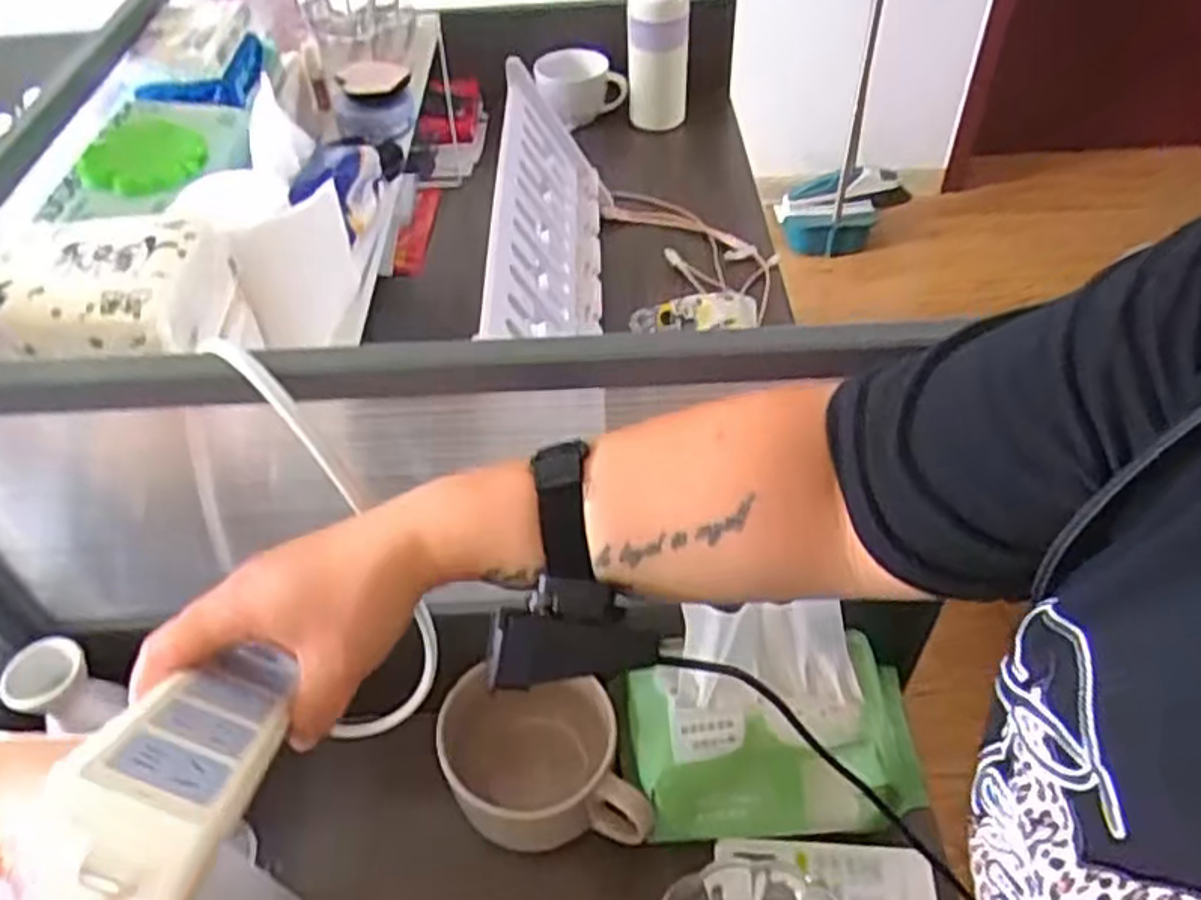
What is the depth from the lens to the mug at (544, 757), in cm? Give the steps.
Edges: (454, 798), (647, 798)
Physical span across the line of sight: about 13.4 cm
Span in pixels = 647 - 454 = 193 px
Focal length: about 870 px
Distance = focal length * physical span / span in pixels = 870 * 13.4 / 193 = 60.4 cm
